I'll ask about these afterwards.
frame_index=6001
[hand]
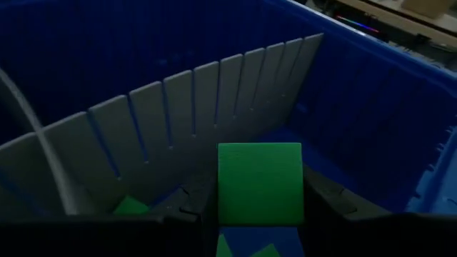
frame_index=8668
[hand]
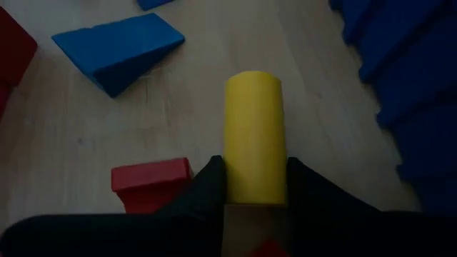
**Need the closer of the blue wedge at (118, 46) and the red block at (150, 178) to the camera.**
The red block

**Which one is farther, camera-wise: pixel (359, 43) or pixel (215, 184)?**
Pixel (359, 43)

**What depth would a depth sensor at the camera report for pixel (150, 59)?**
131 mm

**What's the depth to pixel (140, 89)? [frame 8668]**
129 mm

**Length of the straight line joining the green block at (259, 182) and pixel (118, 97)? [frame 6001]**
148 mm

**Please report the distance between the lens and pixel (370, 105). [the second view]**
130 mm

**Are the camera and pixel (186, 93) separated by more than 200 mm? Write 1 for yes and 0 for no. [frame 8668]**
0

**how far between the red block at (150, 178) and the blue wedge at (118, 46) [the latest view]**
80 mm

